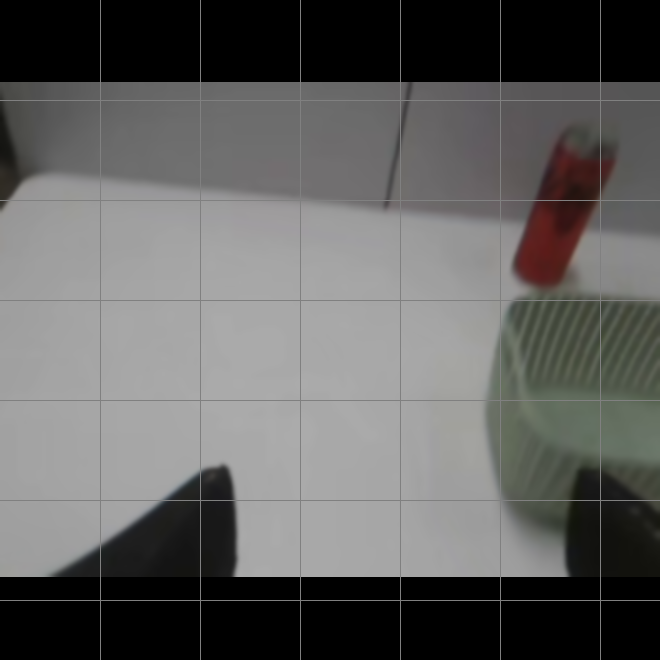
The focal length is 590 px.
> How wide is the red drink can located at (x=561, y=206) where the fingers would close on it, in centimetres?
Approximately 5.6 cm
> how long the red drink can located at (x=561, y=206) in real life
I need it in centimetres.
Approximately 16.4 cm
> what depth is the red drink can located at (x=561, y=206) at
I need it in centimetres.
Approximately 60.2 cm
